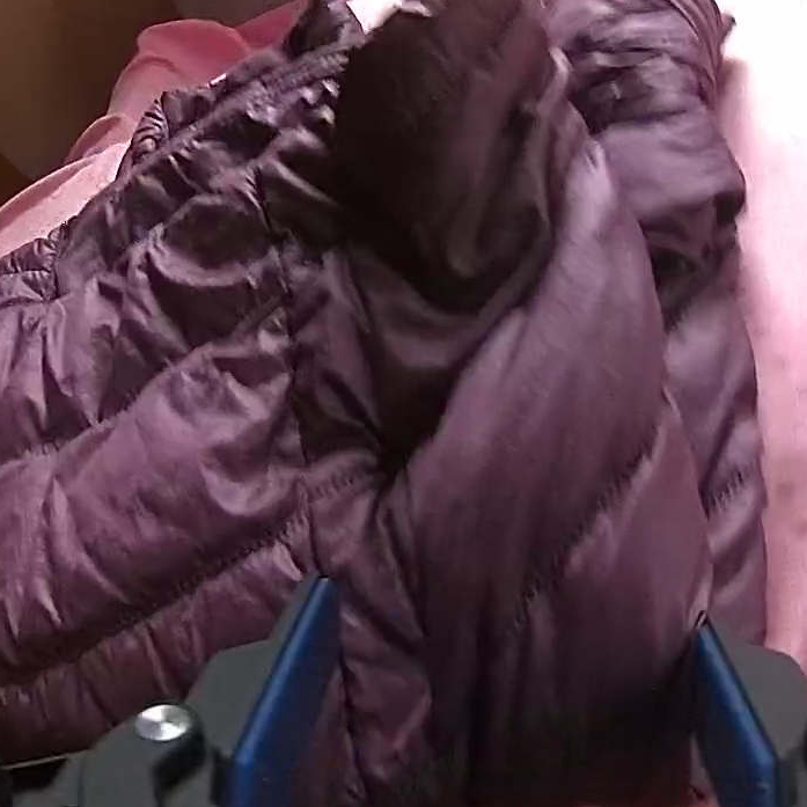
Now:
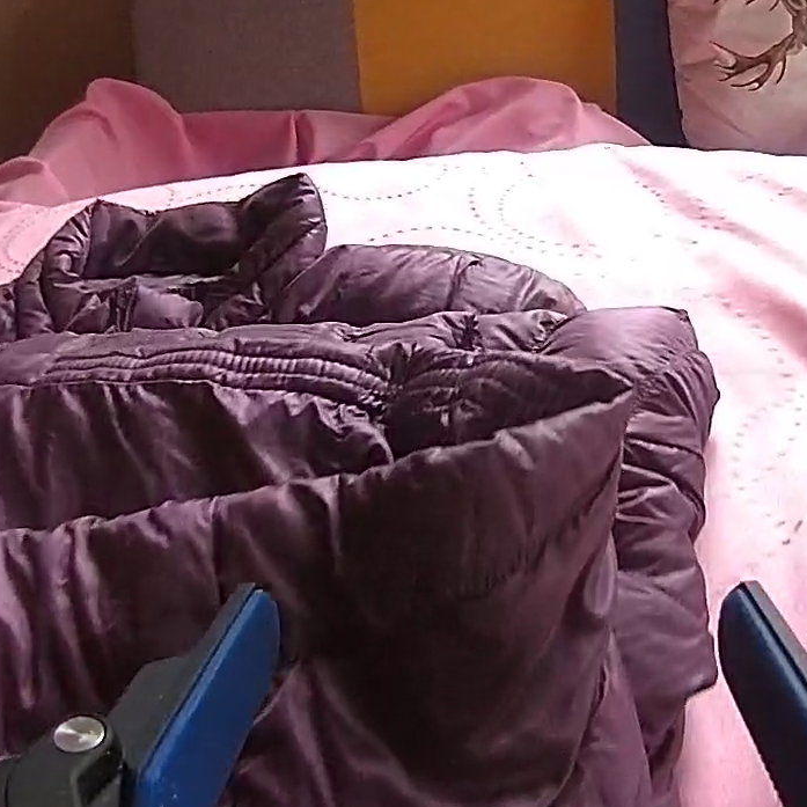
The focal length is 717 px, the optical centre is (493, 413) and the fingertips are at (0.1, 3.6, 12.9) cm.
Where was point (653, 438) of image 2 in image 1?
[645, 39]
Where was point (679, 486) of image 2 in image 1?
[676, 64]
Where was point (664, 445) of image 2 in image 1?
[658, 41]
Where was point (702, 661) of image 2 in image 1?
[719, 169]
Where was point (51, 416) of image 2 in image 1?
[134, 197]
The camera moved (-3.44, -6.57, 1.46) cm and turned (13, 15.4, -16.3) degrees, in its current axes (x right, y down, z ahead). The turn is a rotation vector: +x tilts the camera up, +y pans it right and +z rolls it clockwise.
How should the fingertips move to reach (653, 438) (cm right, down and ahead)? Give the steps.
Same point in image 1: (645, 39)
Lens distortion: too large to triangulate
Estimated depth ≈ 20.4 cm
Right of the camera = (x − centre x) × depth / focal length = (653 − 493) × 20.4 / 717 = 4.6 cm
Down from the camera = (y − centre y) × depth / focal length = (438 − 413) × 20.4 / 717 = 0.7 cm
Offset = (right, down, depth) − fingertips = (4.6, 0.7, 20.4) − (0.1, 3.6, 12.9) = (4.5, -2.9, 7.5) cm
Between the fingers? no
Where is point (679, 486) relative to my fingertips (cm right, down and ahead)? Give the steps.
Same point in image 1: (676, 64)
Lens distortion: too large to triangulate
Estimated depth ≈ 19.9 cm
Right of the camera ≈ 5.3 cm
Down from the camera ≈ 2.1 cm
Offset = (right, down, depth) − fingertips = (5.3, 2.1, 19.9) − (0.1, 3.6, 12.9) = (5.2, -1.5, 7.0) cm
Between the fingers? no
